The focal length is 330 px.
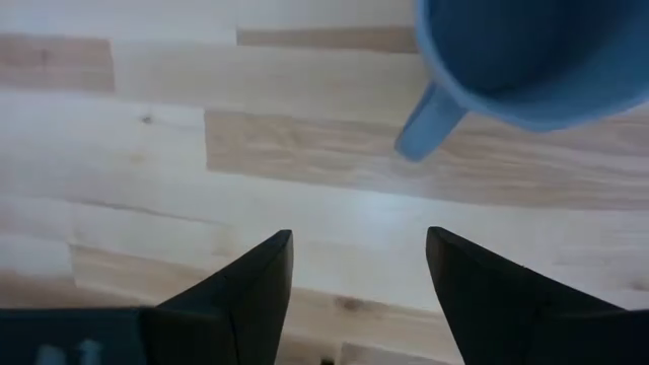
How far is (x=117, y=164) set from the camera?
26.9cm

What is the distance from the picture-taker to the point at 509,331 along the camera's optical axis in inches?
2.54

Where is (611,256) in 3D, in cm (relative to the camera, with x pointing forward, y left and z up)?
(21.1, -18.4, -4.6)

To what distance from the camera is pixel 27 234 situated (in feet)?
1.025

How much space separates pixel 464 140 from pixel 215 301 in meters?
0.192

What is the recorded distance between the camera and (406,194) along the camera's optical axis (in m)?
0.227

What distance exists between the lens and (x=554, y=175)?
0.675 ft

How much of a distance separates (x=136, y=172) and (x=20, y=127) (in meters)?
0.116

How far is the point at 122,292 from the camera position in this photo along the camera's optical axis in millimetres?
305

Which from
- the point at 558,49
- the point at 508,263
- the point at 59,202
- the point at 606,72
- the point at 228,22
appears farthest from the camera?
the point at 59,202

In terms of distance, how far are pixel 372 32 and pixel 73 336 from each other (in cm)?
21.0

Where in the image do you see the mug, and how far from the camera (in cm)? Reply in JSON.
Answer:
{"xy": [527, 61], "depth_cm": 19.1}

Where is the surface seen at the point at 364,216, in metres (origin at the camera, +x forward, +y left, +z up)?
(0.237, -0.027, -0.022)

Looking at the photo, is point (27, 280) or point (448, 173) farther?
point (27, 280)

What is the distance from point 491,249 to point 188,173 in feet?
0.757

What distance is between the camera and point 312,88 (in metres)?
0.221

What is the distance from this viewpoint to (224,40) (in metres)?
0.224

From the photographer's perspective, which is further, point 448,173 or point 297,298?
point 297,298
